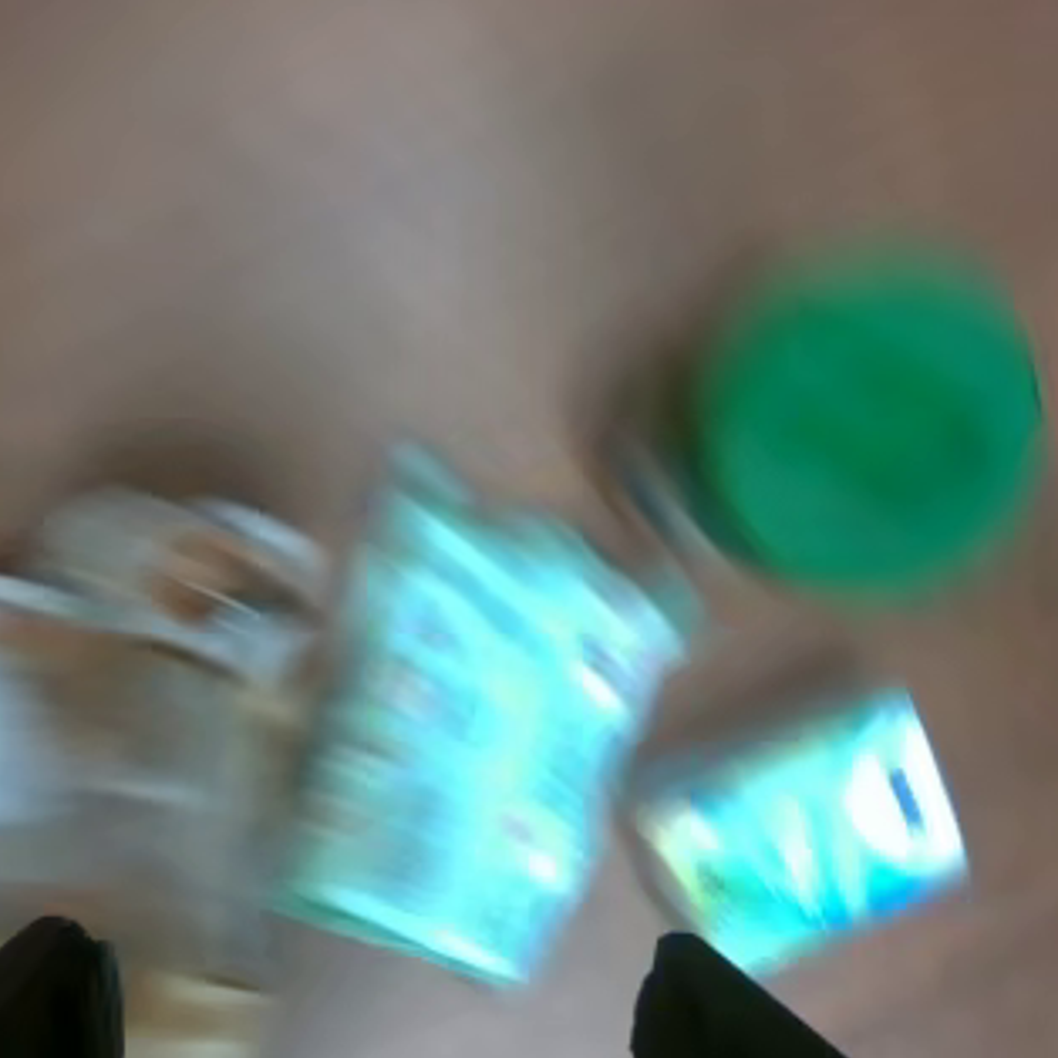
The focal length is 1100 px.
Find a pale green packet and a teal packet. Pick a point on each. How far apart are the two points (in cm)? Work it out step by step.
Pale green packet: at (507, 645), depth ≈ 26.7 cm
Teal packet: at (796, 827), depth ≈ 27.8 cm
Gap in the image plane ≈ 8.9 cm
Depth gap = 27.8 − 26.7 = 1.1 cm
Distance = √(gap in the image plane² + depth gap²) = √(8.9² + 1.1²) = 9.0 cm
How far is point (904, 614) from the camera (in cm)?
30.2
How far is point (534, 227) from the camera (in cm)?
28.0
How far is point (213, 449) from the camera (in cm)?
28.1
